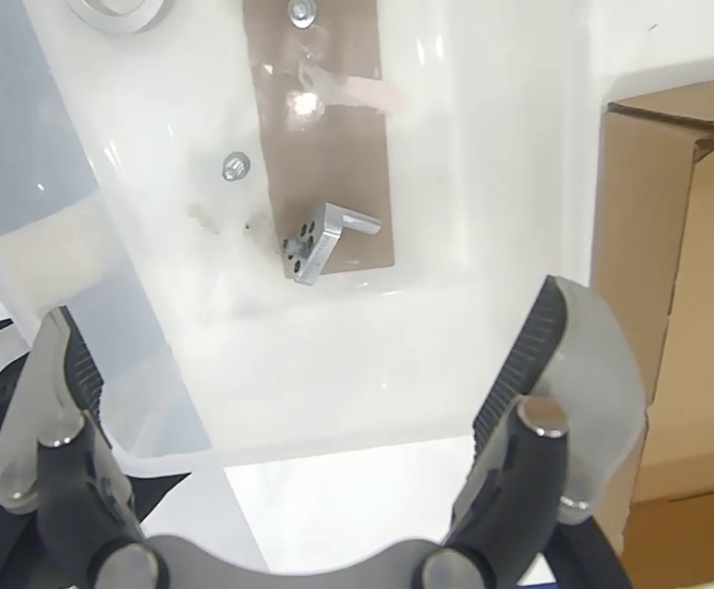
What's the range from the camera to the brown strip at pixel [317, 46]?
19.5 centimetres.
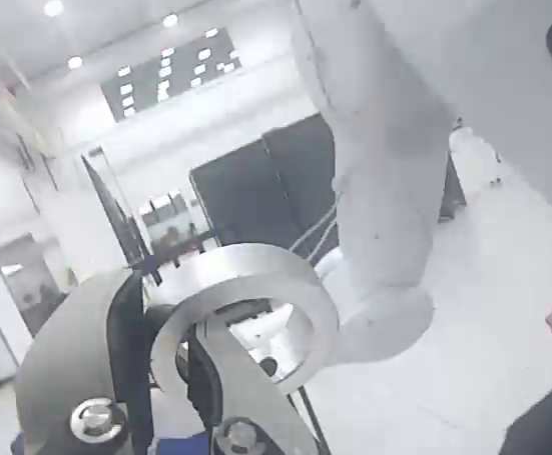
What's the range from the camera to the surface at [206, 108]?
672.7 centimetres.
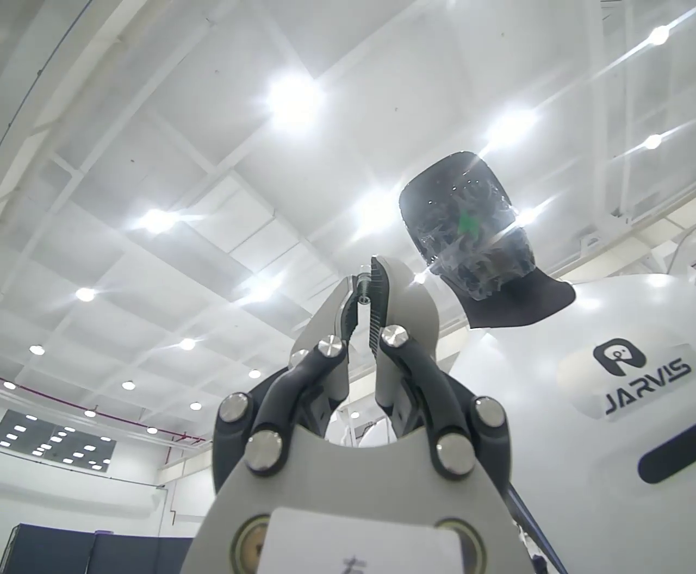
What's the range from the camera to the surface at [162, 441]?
579.5 centimetres.
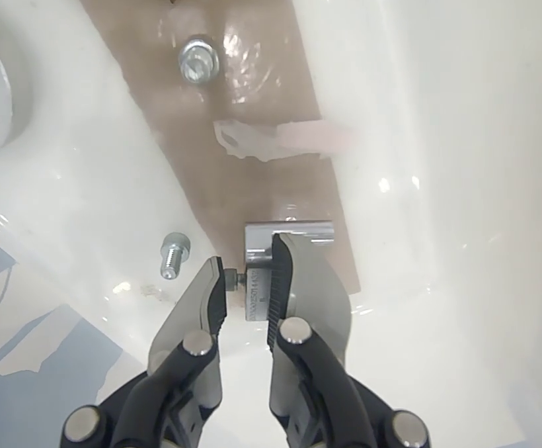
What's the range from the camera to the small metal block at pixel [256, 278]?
12.8 centimetres.
